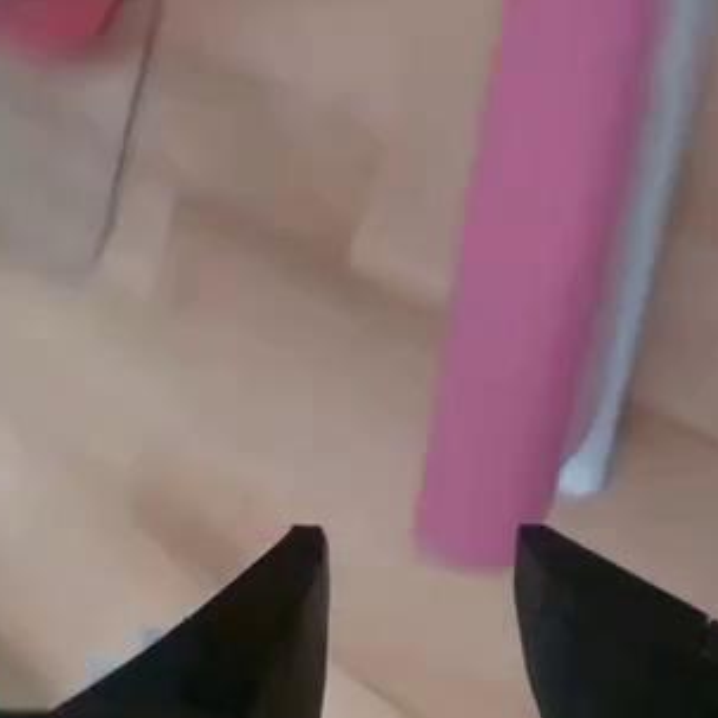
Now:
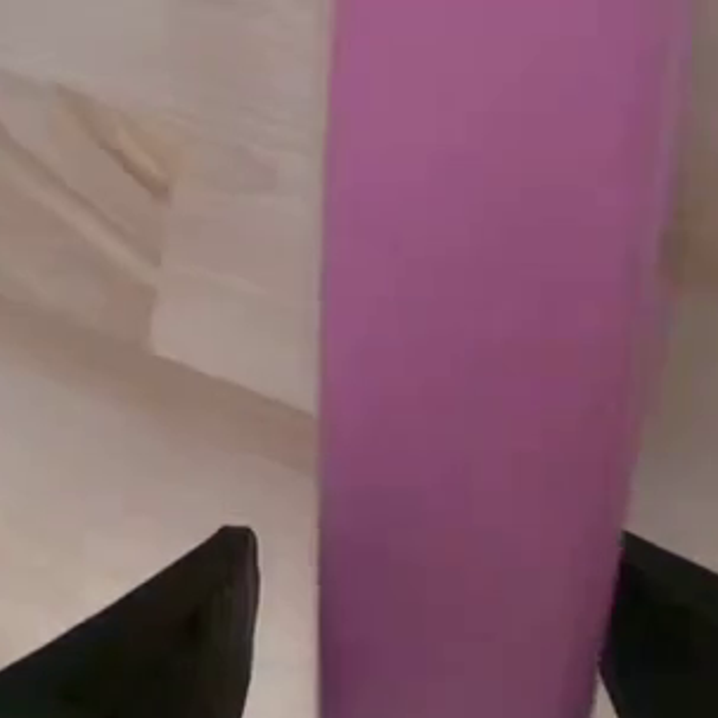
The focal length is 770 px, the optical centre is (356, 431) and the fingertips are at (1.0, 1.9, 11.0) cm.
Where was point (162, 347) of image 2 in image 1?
[355, 259]
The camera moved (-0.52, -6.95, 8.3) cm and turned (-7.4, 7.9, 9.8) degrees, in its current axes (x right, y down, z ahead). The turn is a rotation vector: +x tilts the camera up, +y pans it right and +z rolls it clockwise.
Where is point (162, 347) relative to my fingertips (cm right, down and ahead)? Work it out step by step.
In image 1: (355, 259)
Lens distortion: small
Corrected for the turn = (355, 259) rotated by (7.4, -7.9, -9.8) degrees = (207, 160)
Disparity in y = 160 - 347 = -187 px
Pixels from centre = 160 - 431 = -271 px
Depth = (focal length · move down - pixels from centre · move ahead) / disparity = (770 · (-6.95) - (-271) · 8.3) / (-187) = (-5351.5 - (-2249.3)) / (-187) = -3102.2 / (-187) = 16.6 cm
Right of the camera = (x - centre x) · depth / focal length = (162 - 356) · 16.6 / 770 = -4.2 cm
Down from the camera = (y - centre y) · depth / focal length = (347 - 431) · 16.6 / 770 = -1.8 cm
From the fingertips = (right, down, depth) - fingertips = (-4.2, -1.8, 16.6) - (1.0, 1.9, 11.0) = (-5.2, -3.7, 5.6) cm
Between the fingers? no
